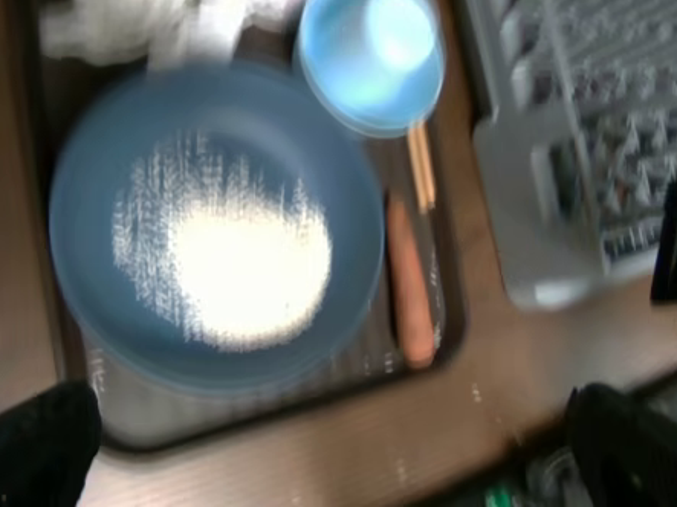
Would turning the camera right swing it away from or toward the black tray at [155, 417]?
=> away from
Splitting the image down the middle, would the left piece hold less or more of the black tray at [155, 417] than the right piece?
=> more
